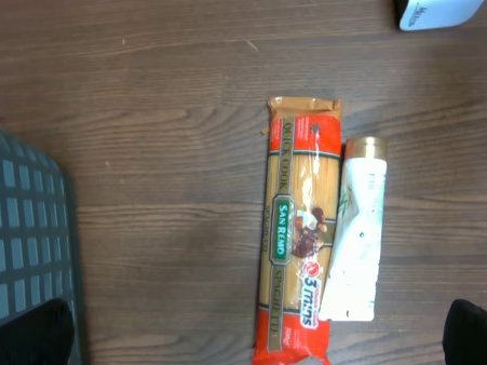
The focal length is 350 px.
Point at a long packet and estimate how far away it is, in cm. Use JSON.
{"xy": [302, 177], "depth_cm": 40.4}
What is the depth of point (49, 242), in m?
0.361
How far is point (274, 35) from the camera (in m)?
0.457
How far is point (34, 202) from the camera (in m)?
0.344
